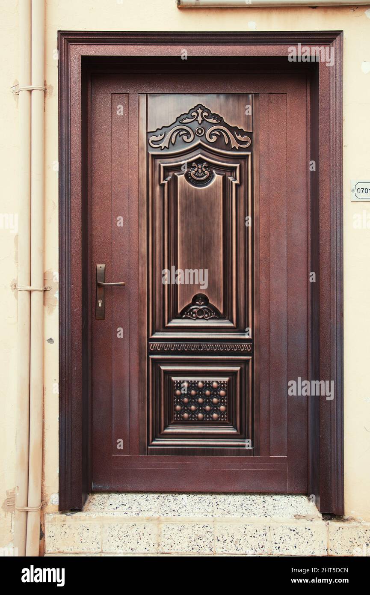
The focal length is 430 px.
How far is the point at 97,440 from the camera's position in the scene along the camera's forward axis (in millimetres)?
2174

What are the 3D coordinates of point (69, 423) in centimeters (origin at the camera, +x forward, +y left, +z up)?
(202, 54, -60)

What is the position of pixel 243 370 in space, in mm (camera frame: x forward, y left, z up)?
(2170, -295, -372)

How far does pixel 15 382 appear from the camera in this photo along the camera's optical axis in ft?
6.68

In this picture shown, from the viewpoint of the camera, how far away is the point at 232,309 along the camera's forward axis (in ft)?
7.09

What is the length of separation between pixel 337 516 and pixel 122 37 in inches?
96.0

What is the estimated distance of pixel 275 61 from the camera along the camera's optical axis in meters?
2.03

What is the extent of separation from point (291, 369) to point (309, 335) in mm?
191

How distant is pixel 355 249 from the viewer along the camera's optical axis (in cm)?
201

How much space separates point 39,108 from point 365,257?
1.66 m

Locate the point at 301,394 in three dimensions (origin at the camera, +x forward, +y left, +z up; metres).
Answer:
(2.15, -0.58, -0.48)

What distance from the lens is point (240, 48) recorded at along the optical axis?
1981 millimetres

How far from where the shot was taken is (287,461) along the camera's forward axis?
216 centimetres

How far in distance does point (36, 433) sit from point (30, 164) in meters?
1.25

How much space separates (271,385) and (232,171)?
1095mm

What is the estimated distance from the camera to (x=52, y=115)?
2.01 m

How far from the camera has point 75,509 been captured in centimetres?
203

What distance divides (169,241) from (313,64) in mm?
1078
